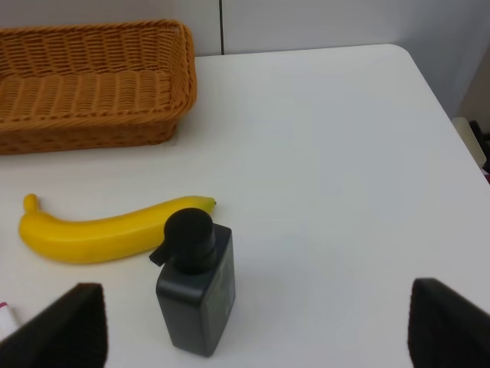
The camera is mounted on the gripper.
How far the fingers are from the yellow banana? Answer: 0.328 m
